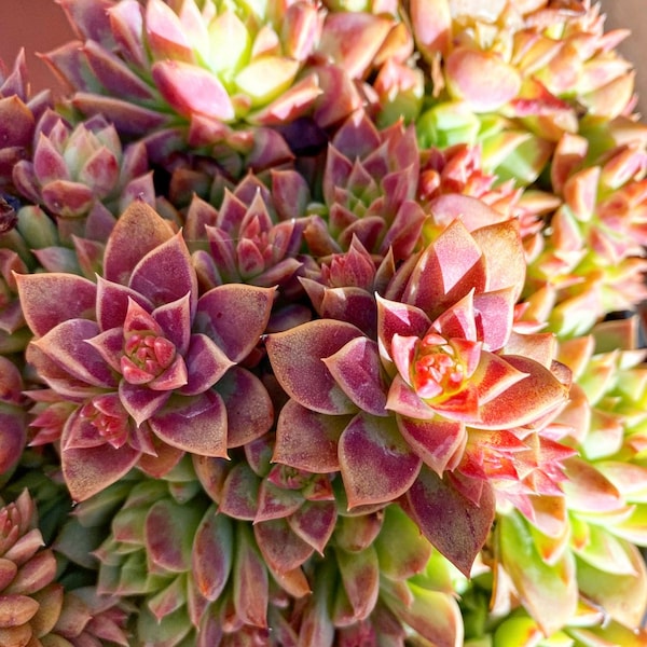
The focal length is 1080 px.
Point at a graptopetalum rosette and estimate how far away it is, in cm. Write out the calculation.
Position in the image: (425, 387)
Opposite edges: (347, 497), (522, 248)
Apparent span = √((522 − 347)² + (497 − 248)²) = 304 px
True span ≈ 7.0 cm
Distance from the camera = focal length × true span ÷ apparent span = 1080 × 7.0 ÷ 304 = 24.9 cm
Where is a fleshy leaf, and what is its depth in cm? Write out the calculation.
Position in the image: (538, 575)
Opposite edges: (500, 515), (566, 622)
Apparent span = √((566 − 500)² + (622 − 515)²) = 126 px
True span ≈ 3.6 cm
Distance from the camera = focal length × true span ÷ apparent span = 1080 × 3.6 ÷ 126 = 30.9 cm
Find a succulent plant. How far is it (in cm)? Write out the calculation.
Position in the image: (145, 356)
Opposite edges: (119, 220), (168, 466)
Apparent span = √((168 − 119)² + (466 − 220)²) = 251 px
True span ≈ 6.1 cm
Distance from the camera = focal length × true span ÷ apparent span = 1080 × 6.1 ÷ 251 = 26.2 cm
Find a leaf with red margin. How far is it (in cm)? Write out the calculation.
Position in the image: (450, 518)
Opposite edges: (415, 480), (480, 549)
Apparent span = √((480 − 415)² + (549 − 480)²) = 95 px
True span ≈ 2.2 cm
Distance from the camera = focal length × true span ÷ apparent span = 1080 × 2.2 ÷ 95 = 25.0 cm
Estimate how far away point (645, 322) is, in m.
0.395
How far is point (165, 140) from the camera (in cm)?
32.2
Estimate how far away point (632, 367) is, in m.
0.345
